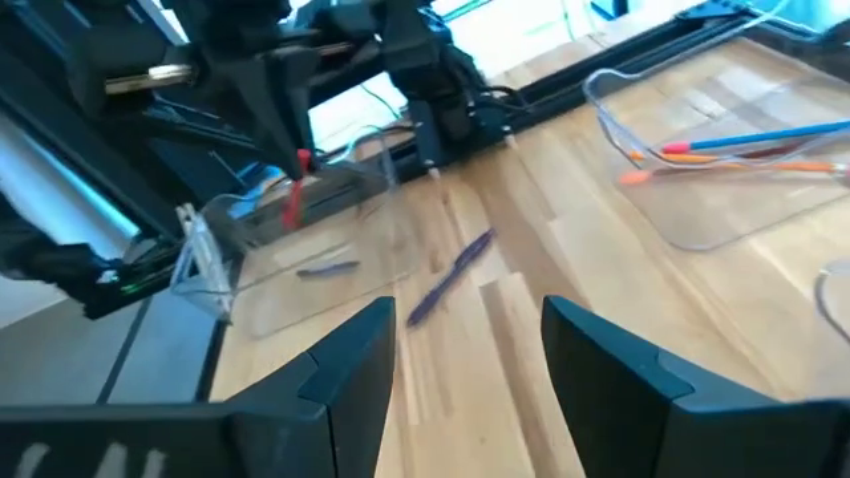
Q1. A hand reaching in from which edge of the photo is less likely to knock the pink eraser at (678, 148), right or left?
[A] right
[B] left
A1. [B]

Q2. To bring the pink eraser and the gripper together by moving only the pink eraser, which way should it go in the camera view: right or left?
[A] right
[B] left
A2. [B]

